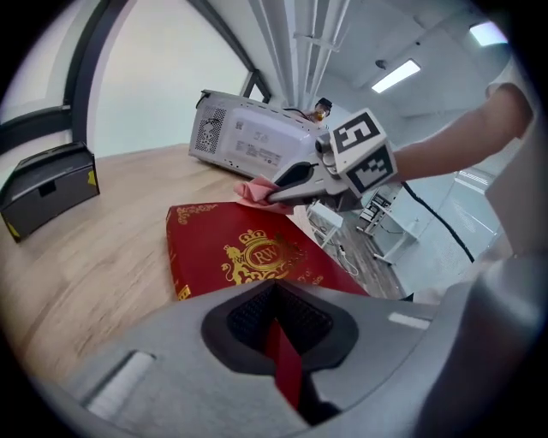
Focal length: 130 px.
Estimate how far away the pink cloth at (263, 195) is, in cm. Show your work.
Physical size ≈ 4.8 cm
Edges: (261, 208), (267, 180)
Size in pixels = √((267 - 261)² + (208 - 180)²) = 29 px
Depth = focal length · physical size / size in pixels = 130 · 4.8 / 29 = 21.5 cm
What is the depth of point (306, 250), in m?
0.167
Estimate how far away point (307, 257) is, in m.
0.158
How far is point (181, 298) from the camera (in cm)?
9.5
